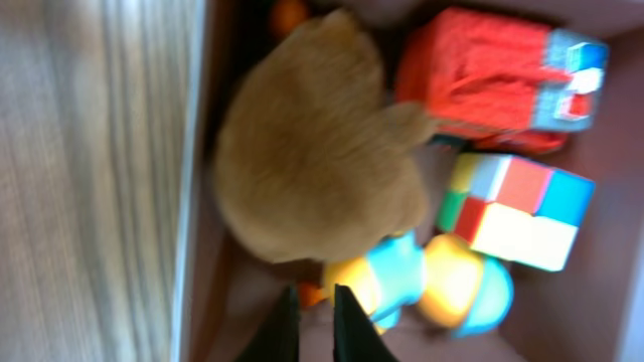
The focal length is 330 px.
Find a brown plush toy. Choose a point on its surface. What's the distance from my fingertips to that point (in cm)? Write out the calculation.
Where the fingertips would meet: pixel (318, 299), depth ≈ 9.5 cm
Brown plush toy: pixel (320, 190), depth ≈ 11.6 cm
Forward = object depth - fingertip depth = 11.6 - 9.5 = 2.1 cm
Right of the fingertips ≈ 0.1 cm
Down from the fingertips ≈ -3.1 cm
Straight-line distance = sqrt(forward^2 + right^2 + down^2) = sqrt(2.1^2 + 0.1^2 + (-3.1)^2) = 3.7 cm
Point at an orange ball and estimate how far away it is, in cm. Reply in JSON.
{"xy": [289, 14], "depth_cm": 16.1}
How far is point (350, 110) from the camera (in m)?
0.123
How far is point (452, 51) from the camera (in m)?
0.135
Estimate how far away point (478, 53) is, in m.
0.135
